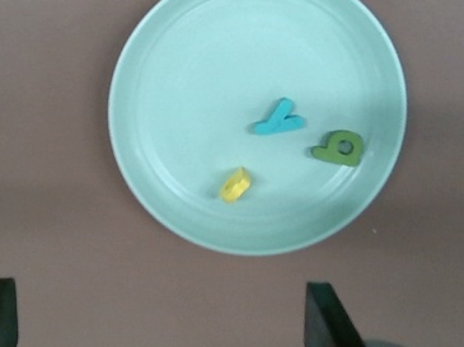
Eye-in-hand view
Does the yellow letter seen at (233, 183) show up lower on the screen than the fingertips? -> no
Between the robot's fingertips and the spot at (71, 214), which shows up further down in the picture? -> the robot's fingertips
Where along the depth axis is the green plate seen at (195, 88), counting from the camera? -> 0.345 metres
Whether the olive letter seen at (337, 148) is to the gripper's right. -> yes
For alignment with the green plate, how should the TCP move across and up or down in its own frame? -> 0.011 metres to the right, 0.056 metres up
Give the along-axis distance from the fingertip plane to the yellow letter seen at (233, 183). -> 0.185 metres
